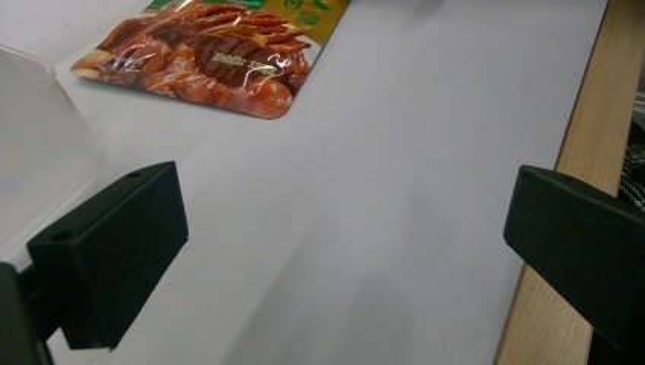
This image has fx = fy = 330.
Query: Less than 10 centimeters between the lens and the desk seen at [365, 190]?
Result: No
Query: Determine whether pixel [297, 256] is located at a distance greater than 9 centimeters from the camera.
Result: Yes
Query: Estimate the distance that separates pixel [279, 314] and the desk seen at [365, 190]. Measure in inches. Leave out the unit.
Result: 2.7
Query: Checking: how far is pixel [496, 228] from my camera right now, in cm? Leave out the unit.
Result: 14.4
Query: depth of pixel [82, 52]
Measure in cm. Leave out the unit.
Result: 25.3
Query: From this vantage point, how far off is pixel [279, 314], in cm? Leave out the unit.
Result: 13.0
